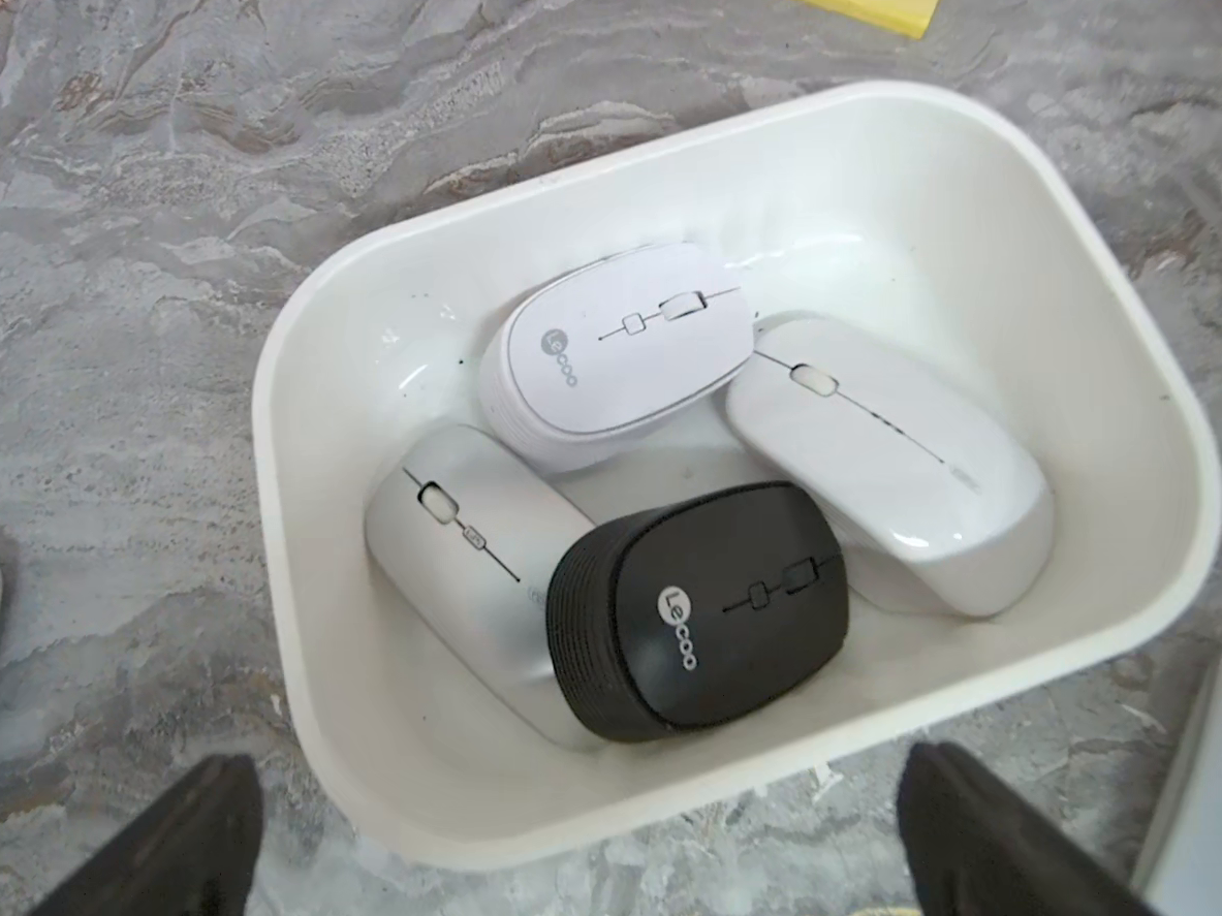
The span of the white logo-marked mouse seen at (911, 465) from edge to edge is six centimetres.
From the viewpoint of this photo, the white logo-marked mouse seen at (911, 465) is twenty-one centimetres away.
